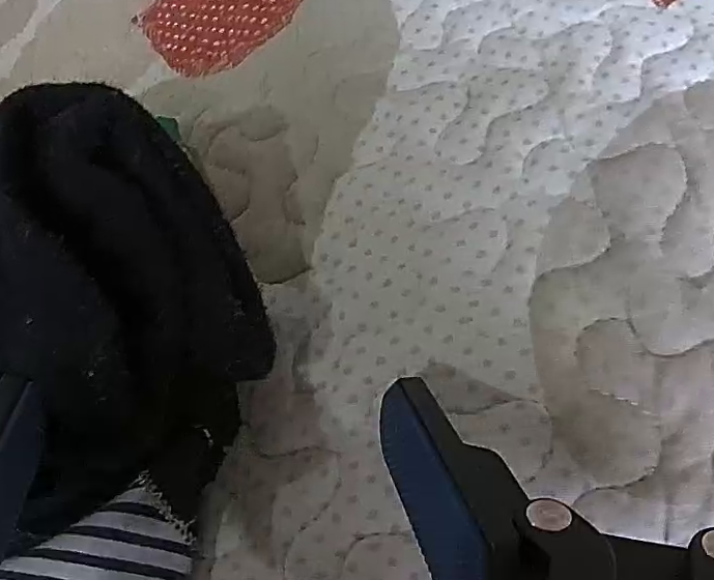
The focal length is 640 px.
**If you measured straight from the spot at (570, 66) to the quilt at (583, 127) with a ruler, what would you get? Write numbers in words.**
twenty-one millimetres

